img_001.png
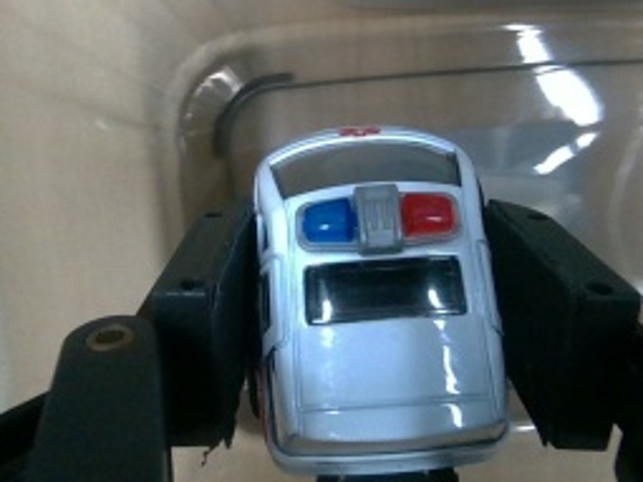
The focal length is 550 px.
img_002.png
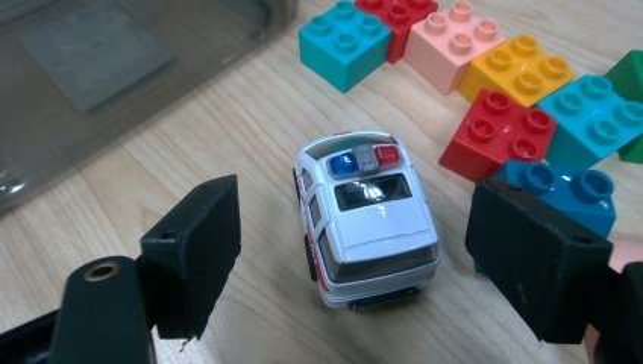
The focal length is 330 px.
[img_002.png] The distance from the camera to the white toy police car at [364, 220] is 9 cm.
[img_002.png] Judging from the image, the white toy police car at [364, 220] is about 6 cm long.
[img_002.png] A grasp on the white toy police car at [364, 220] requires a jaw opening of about 4 cm.
